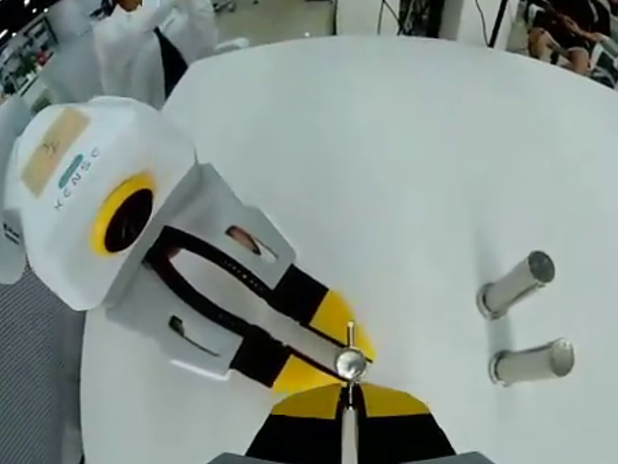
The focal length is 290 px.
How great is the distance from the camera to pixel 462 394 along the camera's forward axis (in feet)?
0.466

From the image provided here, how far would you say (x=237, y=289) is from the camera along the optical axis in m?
0.200

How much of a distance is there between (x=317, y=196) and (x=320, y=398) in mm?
164

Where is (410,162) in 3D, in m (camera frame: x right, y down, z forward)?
(0.087, -0.062, 0.235)

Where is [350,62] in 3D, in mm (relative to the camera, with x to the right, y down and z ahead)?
(50, -225, 333)

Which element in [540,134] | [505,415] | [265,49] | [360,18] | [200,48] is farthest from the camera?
[360,18]

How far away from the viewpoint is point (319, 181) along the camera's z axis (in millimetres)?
236

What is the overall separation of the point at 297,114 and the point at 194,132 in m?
0.119

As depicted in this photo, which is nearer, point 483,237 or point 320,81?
point 483,237

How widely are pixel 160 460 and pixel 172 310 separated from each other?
0.142m

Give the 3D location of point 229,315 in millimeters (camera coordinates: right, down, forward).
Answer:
(-37, 37, 124)

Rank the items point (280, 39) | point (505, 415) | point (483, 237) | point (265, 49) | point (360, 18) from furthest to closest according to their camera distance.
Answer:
point (280, 39) → point (360, 18) → point (265, 49) → point (483, 237) → point (505, 415)

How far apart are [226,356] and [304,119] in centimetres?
23.6

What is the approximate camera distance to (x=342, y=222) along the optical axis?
0.704ft

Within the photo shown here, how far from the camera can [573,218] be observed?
0.614 feet

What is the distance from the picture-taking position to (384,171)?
0.233m

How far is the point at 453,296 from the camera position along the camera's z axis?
17.5 cm

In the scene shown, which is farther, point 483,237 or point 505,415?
point 483,237

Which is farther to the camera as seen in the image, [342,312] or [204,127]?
[204,127]

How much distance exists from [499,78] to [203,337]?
44.7 centimetres

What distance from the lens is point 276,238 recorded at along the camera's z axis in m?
0.134

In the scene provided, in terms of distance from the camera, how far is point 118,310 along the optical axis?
10.2 centimetres

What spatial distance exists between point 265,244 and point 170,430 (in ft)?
0.517
